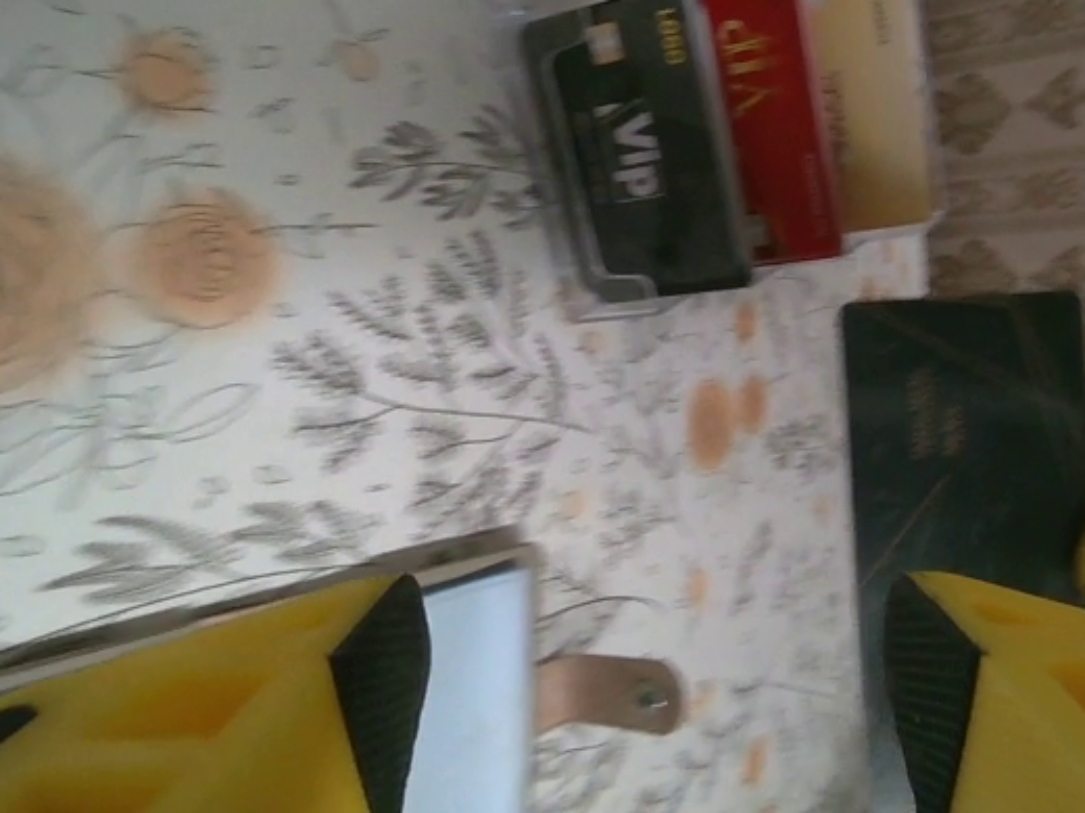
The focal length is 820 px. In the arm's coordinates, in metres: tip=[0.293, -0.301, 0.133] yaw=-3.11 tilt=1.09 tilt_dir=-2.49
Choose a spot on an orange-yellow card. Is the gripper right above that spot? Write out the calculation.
Orange-yellow card: at (873, 84)
Spot straight below the gripper: (147, 525)
Error right in the image ≈ 0.170 m
Error up in the image ≈ 0.121 m
Image right, in the arm's axes = (cos(yaw), sin(yaw)) = (cos(-3.11), sin(-3.11)) = (-1.000, -0.032)
Image up, in the arm's axes = (-sin(yaw), cos(yaw)) = (0.032, -1.000)
Move = error right × image right + error up × image up = 0.170 × (-1.000, -0.032) + 0.121 × (0.032, -1.000) = (-0.166, -0.126) m
New position = tip + move = (0.293, -0.301) + (-0.166, -0.126) = (0.127, -0.427) m
Length of the move = √((-0.166)² + (-0.126)²) = 0.208 m
Lined up (within 0.02 m)? 0.208 ≥ 0.02, so no
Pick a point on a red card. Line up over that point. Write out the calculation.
Red card: at (779, 115)
Spot straight below the gripper: (147, 525)
Error right in the image ≈ 0.146 m
Error up in the image ≈ 0.107 m
Image right, in the arm's axes = (cos(yaw), sin(yaw)) = (cos(-3.11), sin(-3.11)) = (-1.000, -0.032)
Image up, in the arm's axes = (-sin(yaw), cos(yaw)) = (0.032, -1.000)
Move = error right × image right + error up × image up = 0.146 × (-1.000, -0.032) + 0.107 × (0.032, -1.000) = (-0.143, -0.112) m
New position = tip + move = (0.293, -0.301) + (-0.143, -0.112) = (0.150, -0.413) m
Length of the move = √((-0.143)² + (-0.112)²) = 0.182 m
Lined up already (within 0.02 m)? 0.182 ≥ 0.02, so no
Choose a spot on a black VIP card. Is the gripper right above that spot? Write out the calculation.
Black VIP card: at (643, 146)
Spot straight below the gripper: (147, 525)
Error right in the image ≈ 0.120 m
Error up in the image ≈ 0.097 m
Image right, in the arm's axes = (cos(yaw), sin(yaw)) = (cos(-3.11), sin(-3.11)) = (-1.000, -0.032)
Image up, in the arm's axes = (-sin(yaw), cos(yaw)) = (0.032, -1.000)
Move = error right × image right + error up × image up = 0.120 × (-1.000, -0.032) + 0.097 × (0.032, -1.000) = (-0.117, -0.101) m
New position = tip + move = (0.293, -0.301) + (-0.117, -0.101) = (0.176, -0.402) m
Length of the move = √((-0.117)² + (-0.101)²) = 0.155 m
Lined up (within 0.02 m)? 0.155 ≥ 0.02, so no
